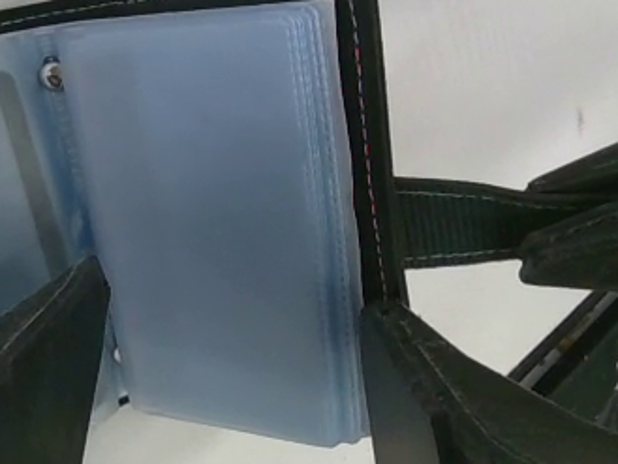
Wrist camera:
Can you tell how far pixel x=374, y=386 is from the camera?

The distance from the camera to pixel x=374, y=386 is 133 mm.

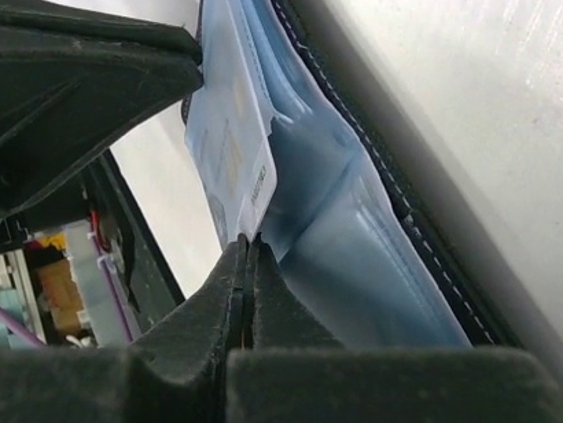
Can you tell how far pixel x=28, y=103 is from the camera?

The distance from the camera to pixel x=28, y=103 is 159 mm.

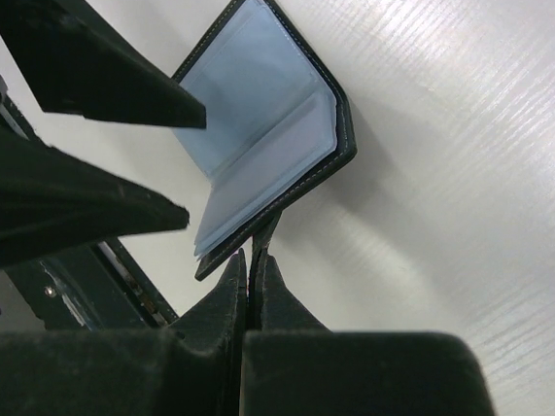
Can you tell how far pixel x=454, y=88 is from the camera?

The distance from the camera to pixel x=454, y=88 is 181 mm.

